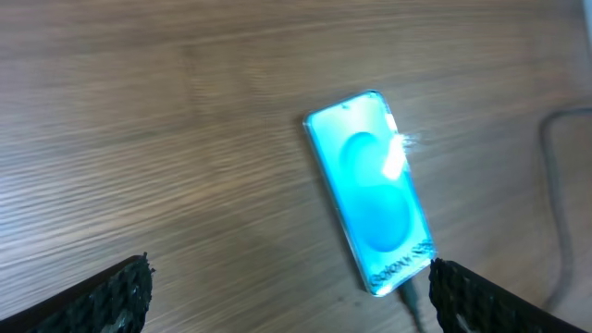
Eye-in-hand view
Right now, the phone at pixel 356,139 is 145 mm from the gripper tips.
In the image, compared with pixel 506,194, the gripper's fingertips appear lower.
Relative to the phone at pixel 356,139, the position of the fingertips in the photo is lower.
